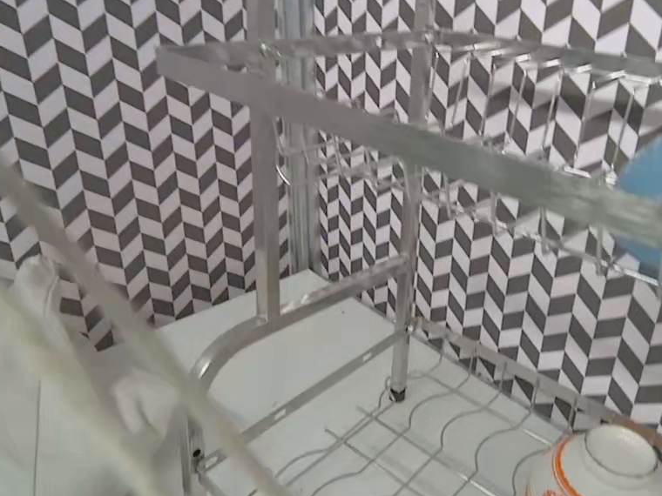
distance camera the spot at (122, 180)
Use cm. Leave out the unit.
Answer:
64.9
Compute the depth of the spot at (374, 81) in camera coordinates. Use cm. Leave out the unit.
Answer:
62.8
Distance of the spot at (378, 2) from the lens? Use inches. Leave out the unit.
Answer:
22.9
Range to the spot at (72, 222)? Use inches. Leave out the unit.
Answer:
24.8
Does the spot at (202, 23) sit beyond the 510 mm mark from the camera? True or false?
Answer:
True
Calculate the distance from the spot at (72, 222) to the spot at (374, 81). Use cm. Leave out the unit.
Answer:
34.7
